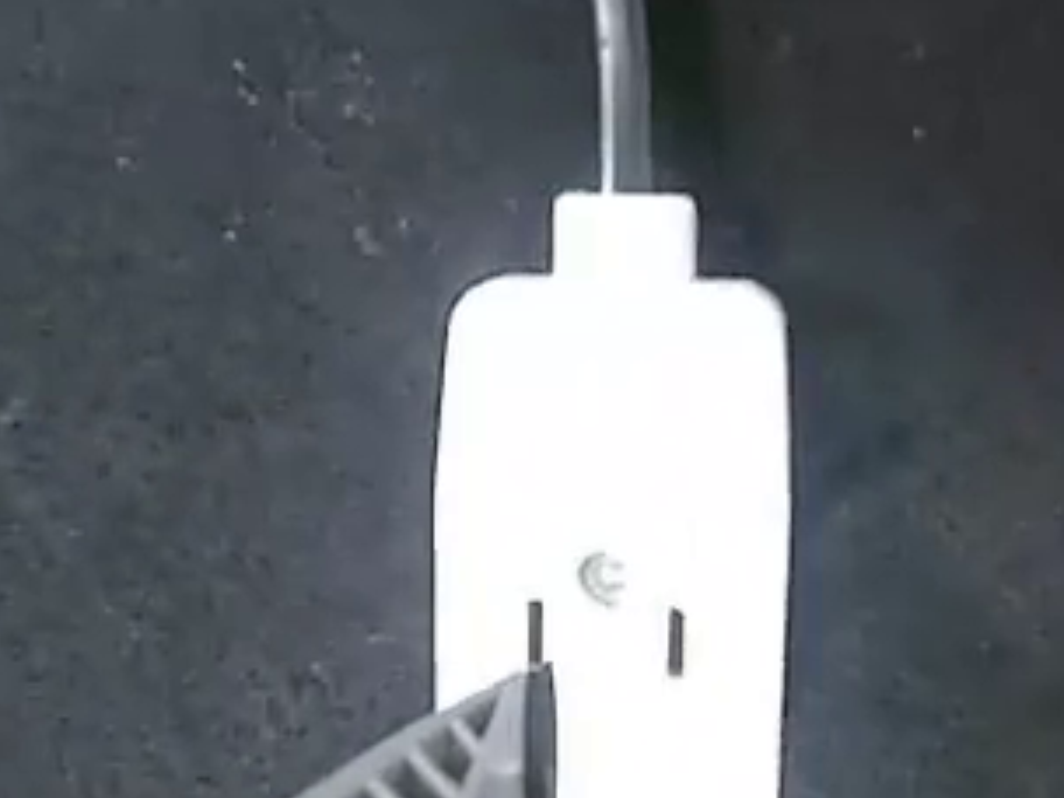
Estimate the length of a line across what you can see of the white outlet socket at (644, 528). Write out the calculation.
Real size ≈ 3.0 cm
Endpoints: (435, 528), (789, 528)
Size in the image = 789 - 435 = 354 px
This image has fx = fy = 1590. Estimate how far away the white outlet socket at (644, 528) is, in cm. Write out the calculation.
Distance = focal length × real size / size in the image = 1590 × 3.0 / 354 = 13.5 cm
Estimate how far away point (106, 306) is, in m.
0.151
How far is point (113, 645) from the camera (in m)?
0.162
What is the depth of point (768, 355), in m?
0.125
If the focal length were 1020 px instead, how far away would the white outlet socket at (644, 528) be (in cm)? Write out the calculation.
Distance = focal length × real size / size in the image = 1020 × 3.0 / 354 = 8.6 cm
